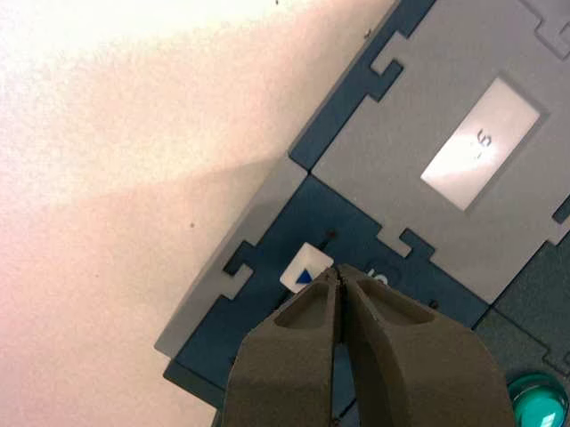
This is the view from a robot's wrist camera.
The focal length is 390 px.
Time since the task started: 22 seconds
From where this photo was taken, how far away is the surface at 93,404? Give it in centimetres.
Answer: About 27.3 cm.
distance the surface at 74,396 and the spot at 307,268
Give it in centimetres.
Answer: They're about 22.0 cm apart.
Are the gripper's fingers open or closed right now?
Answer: closed, or nearly so
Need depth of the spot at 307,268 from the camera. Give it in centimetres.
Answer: I'd estimate 15.2 cm.
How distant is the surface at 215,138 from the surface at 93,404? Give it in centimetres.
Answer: My estimate is 20.2 cm.
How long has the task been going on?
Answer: 22 seconds
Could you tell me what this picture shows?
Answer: A gripper reaches over a board made of gray and dark blue interlocking panels, near a small white piece marked with a blue triangle, on a light speckled surface.
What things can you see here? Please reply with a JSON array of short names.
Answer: ["gripper fingers", "gray panels with interlocking edges", "dark blue panel", "small white block with a blue triangle", "white rectangular label", "green button", "light speckled surface"]
